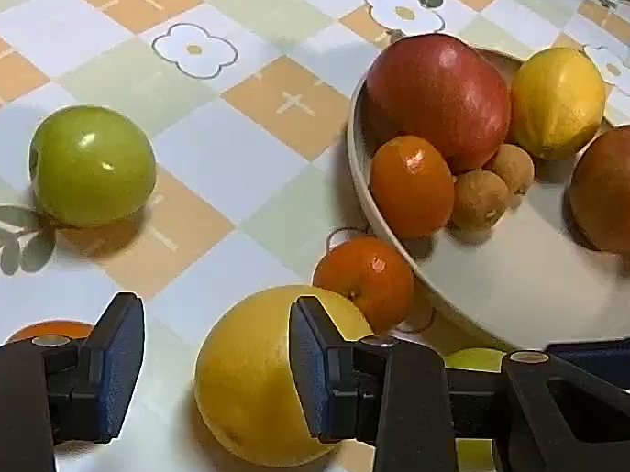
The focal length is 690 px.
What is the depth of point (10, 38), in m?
0.32
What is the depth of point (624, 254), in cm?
31.3
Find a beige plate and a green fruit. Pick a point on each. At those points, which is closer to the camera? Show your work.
Beige plate: at (525, 284), depth ≈ 28.7 cm
Green fruit: at (91, 164), depth ≈ 23.6 cm
Compare the depths: 23.6 < 28.7
Closer to the camera: green fruit
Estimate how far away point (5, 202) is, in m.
0.26
